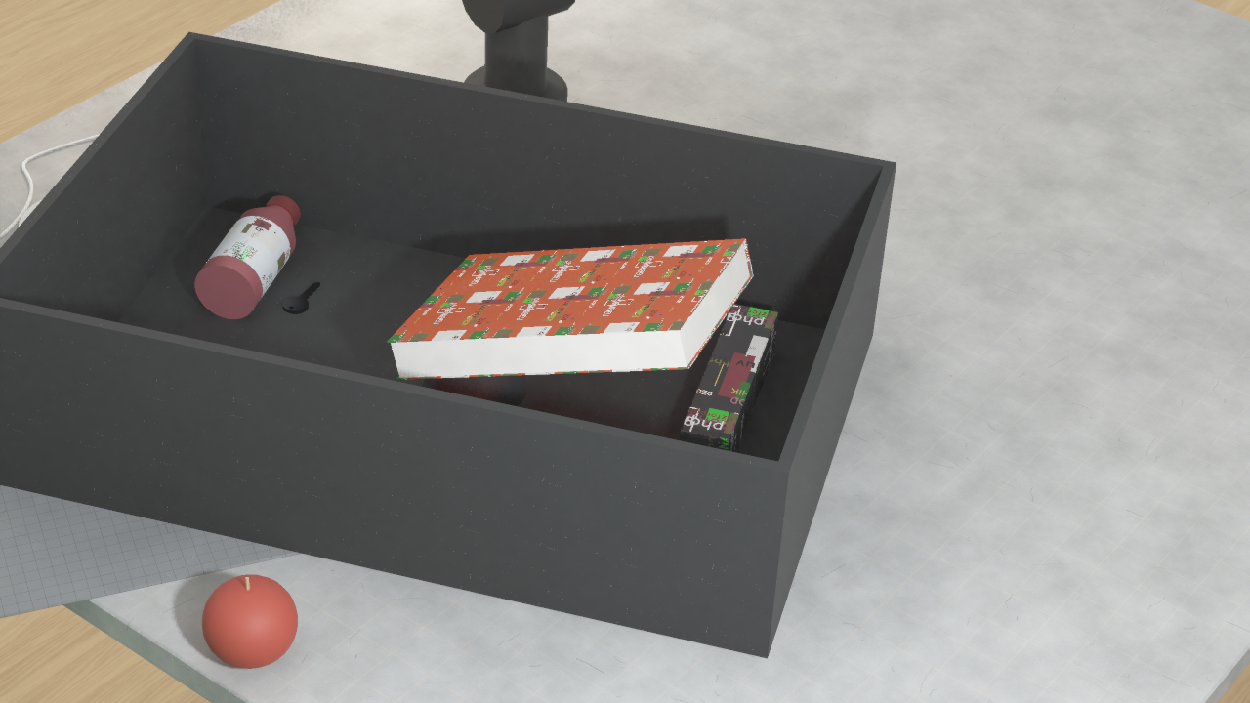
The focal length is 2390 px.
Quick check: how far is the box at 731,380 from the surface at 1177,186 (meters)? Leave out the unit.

0.58

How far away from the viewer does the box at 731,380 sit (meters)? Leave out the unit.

1.85

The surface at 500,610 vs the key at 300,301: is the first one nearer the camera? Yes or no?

Yes.

